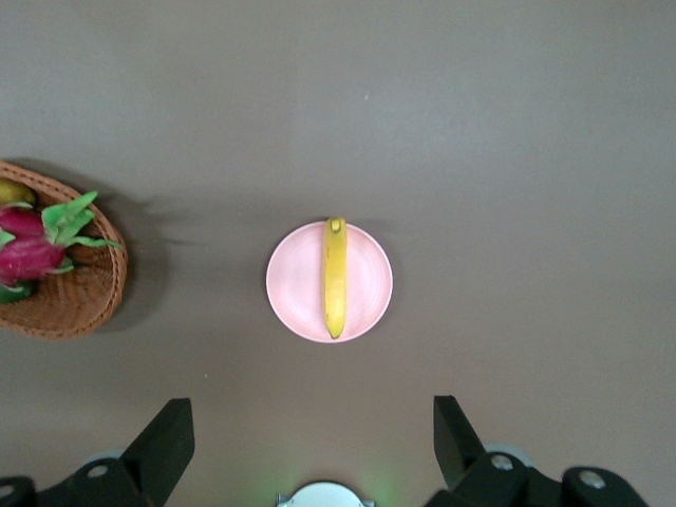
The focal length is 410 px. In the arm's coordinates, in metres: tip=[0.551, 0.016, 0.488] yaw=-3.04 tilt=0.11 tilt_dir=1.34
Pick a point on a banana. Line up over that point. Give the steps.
Banana: at (336, 227)
Where the gripper would land: (340, 231)
Gap right in the picture ≈ -0.006 m
Gap up in the picture ≈ 0.006 m
Picture right, in the arm's axes = (cos(yaw), sin(yaw)) = (cos(-3.04), sin(-3.04)) = (-0.995, -0.101)
Picture up, in the arm's axes = (-sin(yaw), cos(yaw)) = (0.101, -0.995)
Move = gap right × picture right + gap up × picture up = -0.006 × (-0.995, -0.101) + 0.006 × (0.101, -0.995) = (0.007, -0.005) m
New position = tip + move = (0.551, 0.016) + (0.007, -0.005) = (0.558, 0.011) m
Length of the move = √(0.007² + (-0.005)²) = 0.009 m
Lined up to begin with (within 0.02 m)? 0.009 < 0.02, so yes
